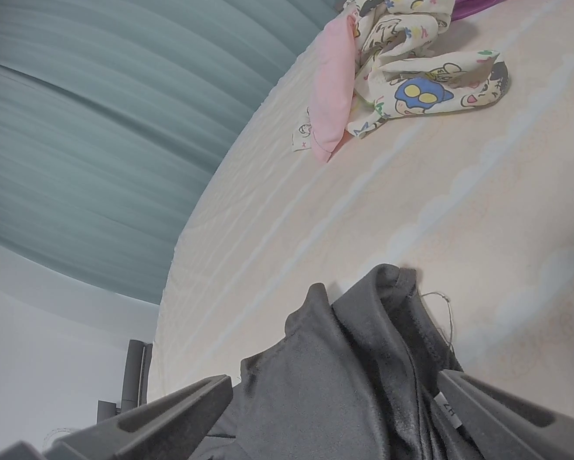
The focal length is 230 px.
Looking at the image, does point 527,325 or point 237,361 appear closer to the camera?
point 527,325

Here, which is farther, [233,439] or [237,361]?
[237,361]

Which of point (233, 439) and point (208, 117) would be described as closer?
point (233, 439)

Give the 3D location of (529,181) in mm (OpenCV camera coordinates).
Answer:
(128, -33, 80)

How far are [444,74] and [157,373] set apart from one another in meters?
1.04

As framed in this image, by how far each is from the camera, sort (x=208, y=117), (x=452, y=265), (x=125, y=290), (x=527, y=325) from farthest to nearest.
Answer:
(x=125, y=290) > (x=208, y=117) > (x=452, y=265) > (x=527, y=325)

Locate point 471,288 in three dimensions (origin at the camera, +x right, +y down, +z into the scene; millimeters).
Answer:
(94, 27, 89)

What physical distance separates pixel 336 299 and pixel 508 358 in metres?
0.12

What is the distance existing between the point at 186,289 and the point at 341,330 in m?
0.63

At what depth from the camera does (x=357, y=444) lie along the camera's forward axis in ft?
0.30

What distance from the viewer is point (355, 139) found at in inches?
9.16

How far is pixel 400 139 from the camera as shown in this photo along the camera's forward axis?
0.18 metres

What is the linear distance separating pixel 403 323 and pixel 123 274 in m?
2.55

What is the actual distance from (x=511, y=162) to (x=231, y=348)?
33.5 centimetres

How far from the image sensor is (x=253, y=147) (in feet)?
2.14

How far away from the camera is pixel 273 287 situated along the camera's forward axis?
245mm

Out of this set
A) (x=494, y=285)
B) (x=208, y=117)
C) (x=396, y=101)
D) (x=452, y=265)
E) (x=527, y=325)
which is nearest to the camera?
(x=527, y=325)

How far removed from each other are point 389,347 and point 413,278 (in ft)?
0.14

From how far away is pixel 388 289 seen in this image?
118 mm

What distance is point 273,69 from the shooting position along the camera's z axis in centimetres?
121.5

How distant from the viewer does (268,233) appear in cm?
31.0

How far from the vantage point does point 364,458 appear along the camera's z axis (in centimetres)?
8.1

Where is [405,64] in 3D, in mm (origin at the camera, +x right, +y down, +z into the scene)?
(93, -146, 157)
